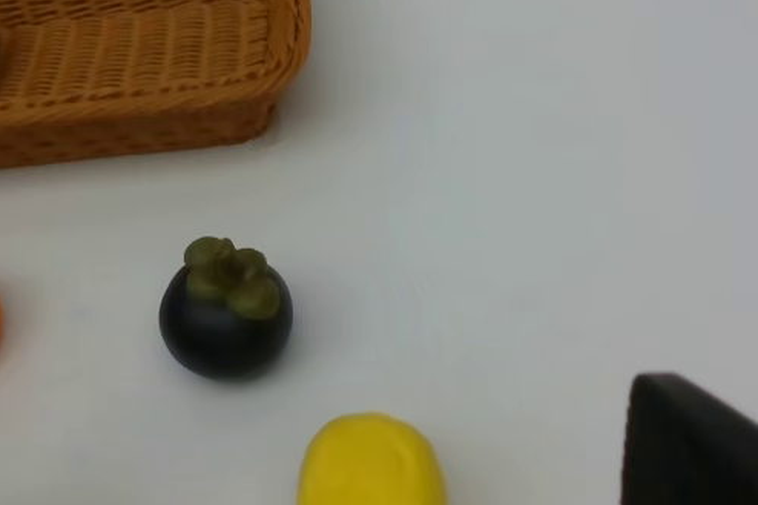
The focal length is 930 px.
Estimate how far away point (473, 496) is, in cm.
39.1
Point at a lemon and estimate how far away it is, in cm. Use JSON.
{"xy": [373, 488], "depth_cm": 33.5}
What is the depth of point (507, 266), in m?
0.471
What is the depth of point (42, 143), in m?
0.545
